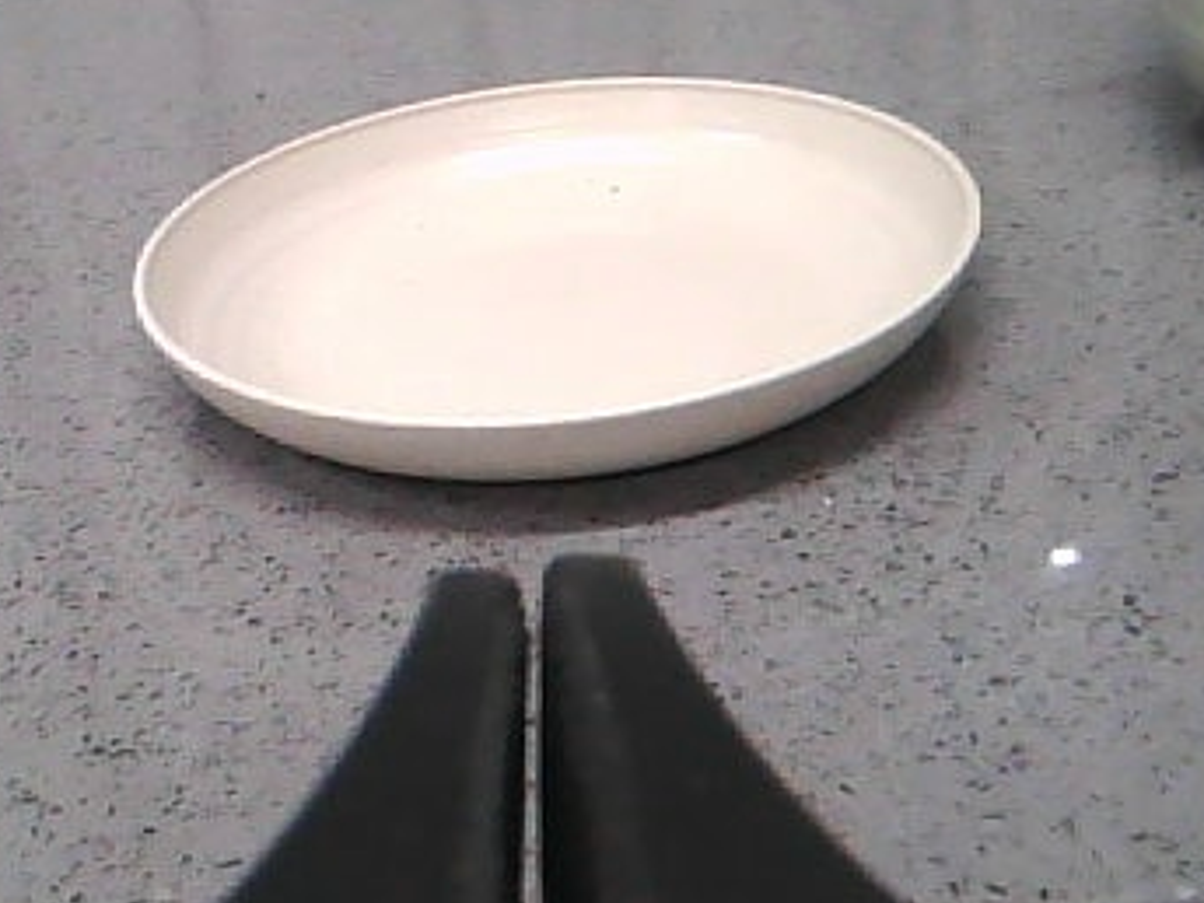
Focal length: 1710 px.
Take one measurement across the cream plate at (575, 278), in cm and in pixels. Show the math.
Physical size ≈ 18.0 cm
Edge pixels: (139, 320), (979, 240)
Size in pixels = √((979 − 139)² + (320 − 240)²) = 844 px
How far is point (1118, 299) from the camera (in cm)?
38.5
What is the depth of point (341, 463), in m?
0.341
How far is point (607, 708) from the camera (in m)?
0.093
